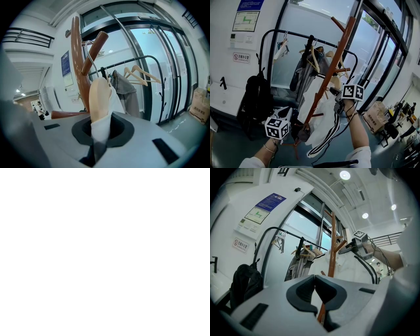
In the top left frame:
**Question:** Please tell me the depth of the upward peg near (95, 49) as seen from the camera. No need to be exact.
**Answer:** about 0.07 meters

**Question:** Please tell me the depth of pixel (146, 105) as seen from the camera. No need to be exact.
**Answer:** about 0.72 meters

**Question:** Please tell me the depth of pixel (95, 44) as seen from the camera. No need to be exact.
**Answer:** about 0.07 meters

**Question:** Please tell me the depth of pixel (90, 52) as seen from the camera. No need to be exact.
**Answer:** about 0.08 meters

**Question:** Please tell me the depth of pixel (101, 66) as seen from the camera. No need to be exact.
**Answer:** about 0.92 meters

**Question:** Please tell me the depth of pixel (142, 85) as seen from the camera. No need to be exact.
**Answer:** about 0.72 meters

